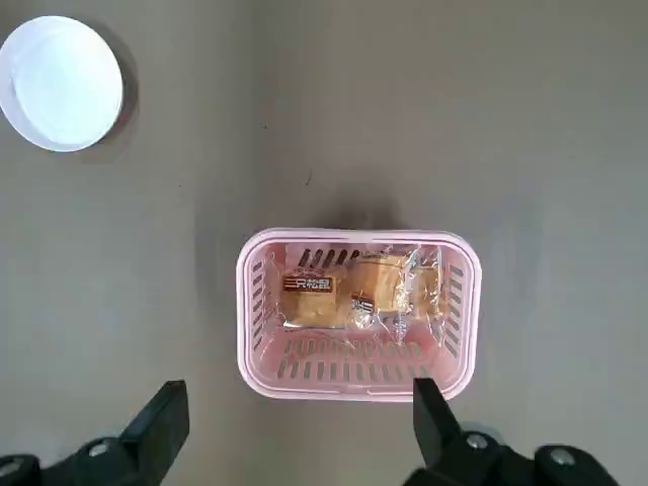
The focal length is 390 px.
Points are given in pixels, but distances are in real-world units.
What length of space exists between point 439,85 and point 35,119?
592 mm

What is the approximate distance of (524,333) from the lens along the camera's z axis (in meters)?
0.596

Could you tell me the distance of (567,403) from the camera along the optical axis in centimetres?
60.7

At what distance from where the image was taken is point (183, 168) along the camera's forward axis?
58.2 centimetres

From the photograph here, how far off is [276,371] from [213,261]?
0.201 m

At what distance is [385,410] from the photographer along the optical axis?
621mm

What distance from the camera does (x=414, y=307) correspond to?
49.5 centimetres

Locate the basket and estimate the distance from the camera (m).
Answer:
(354, 380), 0.490 m

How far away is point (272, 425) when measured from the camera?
24.87 inches

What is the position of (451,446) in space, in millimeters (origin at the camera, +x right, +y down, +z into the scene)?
(32, 51, 98)

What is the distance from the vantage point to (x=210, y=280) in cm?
60.4

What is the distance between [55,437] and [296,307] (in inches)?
19.54

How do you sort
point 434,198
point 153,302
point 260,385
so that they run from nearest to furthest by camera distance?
1. point 260,385
2. point 434,198
3. point 153,302

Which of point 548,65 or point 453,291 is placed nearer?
point 453,291

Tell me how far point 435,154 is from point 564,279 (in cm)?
27.0

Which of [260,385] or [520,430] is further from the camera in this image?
[520,430]

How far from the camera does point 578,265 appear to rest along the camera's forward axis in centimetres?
57.9

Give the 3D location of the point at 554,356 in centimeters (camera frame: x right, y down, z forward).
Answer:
(35.2, 17.2, 59.8)
